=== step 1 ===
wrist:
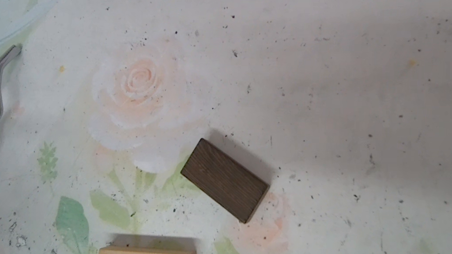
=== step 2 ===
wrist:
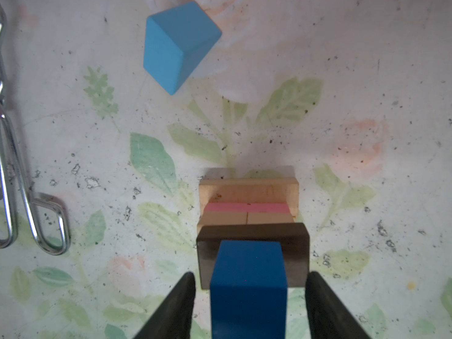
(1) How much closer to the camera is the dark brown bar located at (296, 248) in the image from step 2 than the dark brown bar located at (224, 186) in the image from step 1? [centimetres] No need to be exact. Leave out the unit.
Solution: 10
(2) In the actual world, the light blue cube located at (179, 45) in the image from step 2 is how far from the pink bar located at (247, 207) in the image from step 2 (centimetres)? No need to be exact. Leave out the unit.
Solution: 11
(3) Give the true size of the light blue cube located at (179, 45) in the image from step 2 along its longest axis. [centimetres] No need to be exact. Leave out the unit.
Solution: 5
